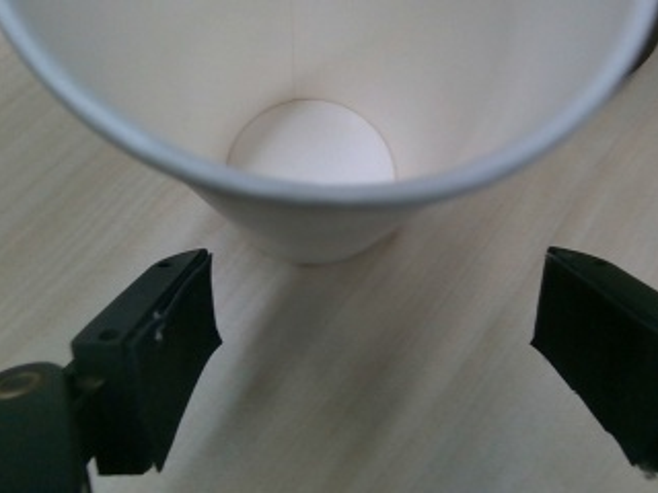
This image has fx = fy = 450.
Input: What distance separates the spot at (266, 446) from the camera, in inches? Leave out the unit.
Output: 5.5
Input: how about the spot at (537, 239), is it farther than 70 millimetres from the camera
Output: Yep.
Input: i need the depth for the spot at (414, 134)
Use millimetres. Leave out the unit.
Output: 144
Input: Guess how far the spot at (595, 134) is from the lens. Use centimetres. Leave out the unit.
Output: 17.4
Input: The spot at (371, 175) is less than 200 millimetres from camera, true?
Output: Yep.
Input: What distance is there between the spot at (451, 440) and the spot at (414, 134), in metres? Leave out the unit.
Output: 0.100
